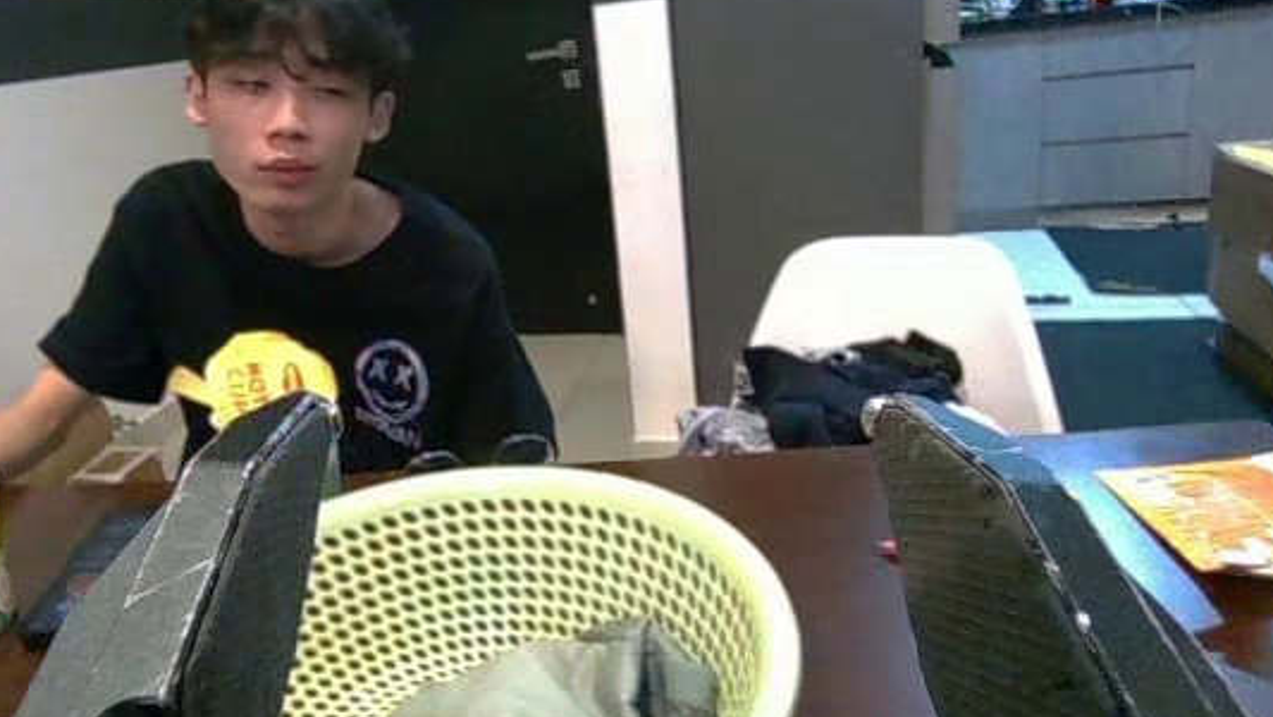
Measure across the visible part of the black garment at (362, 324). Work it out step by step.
Actual size ≈ 45.3 cm
Edge pixels: (101, 245), (533, 376)
Apparent size = sqrt((533 - 101)^2 + (376 - 245)^2) = 451 px
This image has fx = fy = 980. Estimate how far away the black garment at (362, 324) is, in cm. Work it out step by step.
Depth = focal length * actual size / apparent size = 980 * 45.3 / 451 = 98.4 cm
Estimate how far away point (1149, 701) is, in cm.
6.5
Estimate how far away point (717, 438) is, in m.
1.04
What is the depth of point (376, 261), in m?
0.95
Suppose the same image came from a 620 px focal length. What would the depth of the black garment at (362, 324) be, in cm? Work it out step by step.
Depth = focal length * actual size / apparent size = 620 * 45.3 / 451 = 62.3 cm
